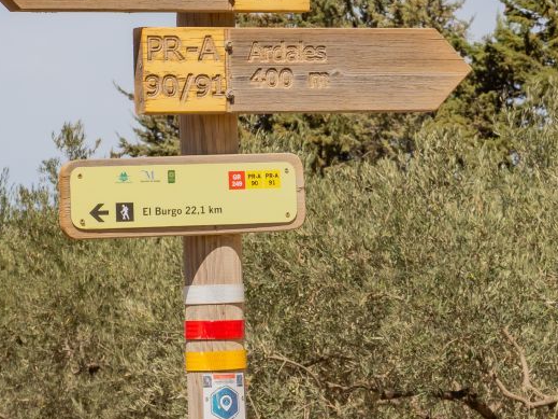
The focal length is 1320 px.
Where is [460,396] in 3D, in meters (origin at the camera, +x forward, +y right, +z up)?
(10.44, 1.44, -1.49)

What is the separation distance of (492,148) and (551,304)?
11660mm

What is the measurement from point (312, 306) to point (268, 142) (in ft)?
10.2

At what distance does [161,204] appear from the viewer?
567 centimetres

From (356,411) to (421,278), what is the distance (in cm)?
135

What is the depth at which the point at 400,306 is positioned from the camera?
410 inches

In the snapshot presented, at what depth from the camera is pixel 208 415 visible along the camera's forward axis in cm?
566

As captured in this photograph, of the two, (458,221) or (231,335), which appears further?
(458,221)

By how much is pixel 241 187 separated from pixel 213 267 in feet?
1.23

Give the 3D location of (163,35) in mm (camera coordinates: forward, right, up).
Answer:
(5848, -509, 772)

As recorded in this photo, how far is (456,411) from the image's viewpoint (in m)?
11.9

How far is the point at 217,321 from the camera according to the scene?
577 cm

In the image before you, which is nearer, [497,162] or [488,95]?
[497,162]

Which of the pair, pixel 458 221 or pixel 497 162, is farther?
pixel 497 162

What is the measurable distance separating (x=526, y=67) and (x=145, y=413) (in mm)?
18756

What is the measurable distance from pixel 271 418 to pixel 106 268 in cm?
537

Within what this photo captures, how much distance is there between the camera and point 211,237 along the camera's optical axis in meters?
5.86

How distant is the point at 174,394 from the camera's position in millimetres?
12632

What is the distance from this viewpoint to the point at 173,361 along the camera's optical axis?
12.3 metres

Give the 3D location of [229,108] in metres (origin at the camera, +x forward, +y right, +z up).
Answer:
(5.89, -0.22, 0.45)

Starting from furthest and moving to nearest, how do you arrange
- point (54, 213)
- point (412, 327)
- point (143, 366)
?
point (54, 213) > point (143, 366) > point (412, 327)

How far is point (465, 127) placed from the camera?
28.7 m

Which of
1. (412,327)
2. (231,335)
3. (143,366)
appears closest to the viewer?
(231,335)
